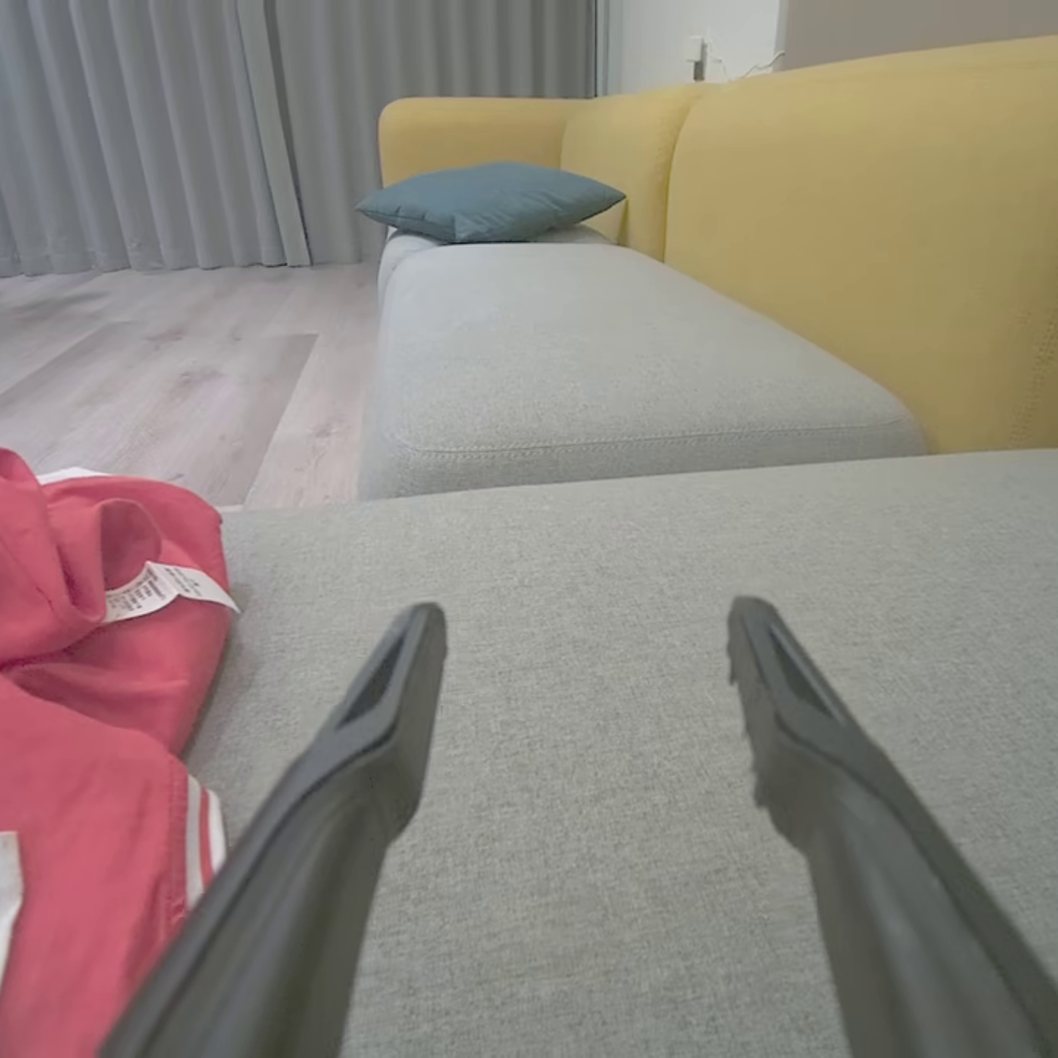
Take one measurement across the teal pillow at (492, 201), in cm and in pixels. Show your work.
Physical size: about 65.3 cm
Edges: (359, 206), (623, 198)
Apparent size = sqrt((623 - 359)^2 + (206 - 198)^2) = 264 px
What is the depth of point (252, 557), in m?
0.385
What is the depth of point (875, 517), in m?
0.416
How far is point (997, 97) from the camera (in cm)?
67.1
